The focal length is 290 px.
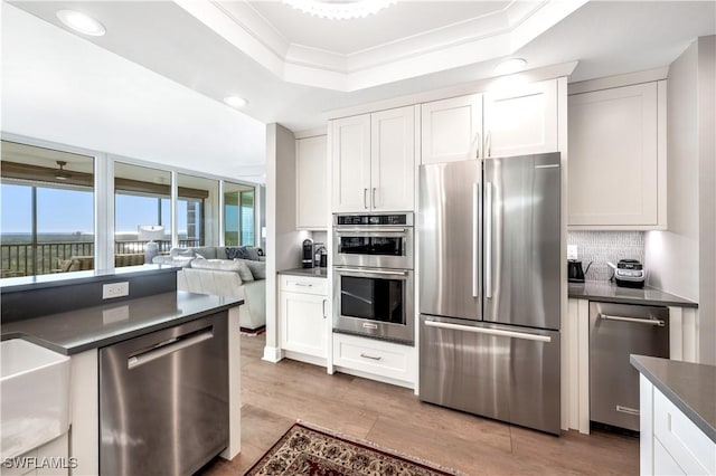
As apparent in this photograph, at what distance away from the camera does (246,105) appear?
2.63 metres

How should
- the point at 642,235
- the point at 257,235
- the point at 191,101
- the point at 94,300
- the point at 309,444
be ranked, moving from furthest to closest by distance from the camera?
the point at 257,235, the point at 191,101, the point at 642,235, the point at 309,444, the point at 94,300

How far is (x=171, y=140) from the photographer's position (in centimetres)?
449

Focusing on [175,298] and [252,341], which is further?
[252,341]

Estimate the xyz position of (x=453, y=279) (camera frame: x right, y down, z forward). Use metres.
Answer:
(0.71, 0.31, 2.17)

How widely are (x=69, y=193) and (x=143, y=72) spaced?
370 cm

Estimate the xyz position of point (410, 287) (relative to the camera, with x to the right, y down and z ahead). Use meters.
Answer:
(0.43, 0.41, 2.42)

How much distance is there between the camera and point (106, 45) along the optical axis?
5.65 ft

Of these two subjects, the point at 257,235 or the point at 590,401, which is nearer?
the point at 590,401

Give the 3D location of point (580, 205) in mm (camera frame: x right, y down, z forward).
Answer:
(1662, -247, 2188)

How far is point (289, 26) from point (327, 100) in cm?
66

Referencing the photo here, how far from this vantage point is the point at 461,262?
2145 millimetres

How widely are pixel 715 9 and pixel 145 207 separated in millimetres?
7518

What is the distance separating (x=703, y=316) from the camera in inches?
65.4

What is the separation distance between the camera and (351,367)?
2.68m

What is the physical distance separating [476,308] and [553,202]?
88 centimetres

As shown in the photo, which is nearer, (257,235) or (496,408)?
(496,408)

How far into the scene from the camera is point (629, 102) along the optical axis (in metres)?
2.07

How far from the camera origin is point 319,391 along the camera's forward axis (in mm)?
2480

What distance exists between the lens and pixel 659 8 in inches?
57.6

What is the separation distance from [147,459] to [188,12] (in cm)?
213

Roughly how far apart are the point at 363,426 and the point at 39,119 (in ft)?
16.8

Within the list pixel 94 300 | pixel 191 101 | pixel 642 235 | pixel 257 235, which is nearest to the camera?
pixel 94 300
